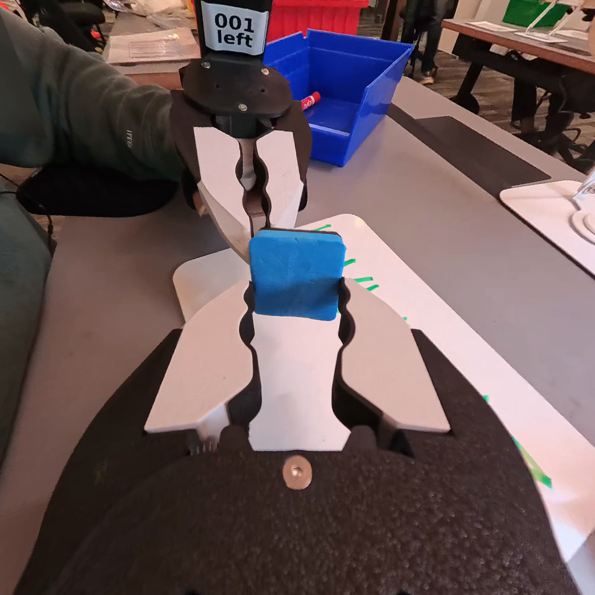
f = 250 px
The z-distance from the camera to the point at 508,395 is 19.5 cm.
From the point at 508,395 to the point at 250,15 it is 31.6 cm.
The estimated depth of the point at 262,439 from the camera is 17.2 cm.
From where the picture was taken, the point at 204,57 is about 17.2 cm away.
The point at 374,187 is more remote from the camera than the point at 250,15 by 21.3 cm.
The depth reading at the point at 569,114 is 152.5 cm.
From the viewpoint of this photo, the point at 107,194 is 30.0 cm away.
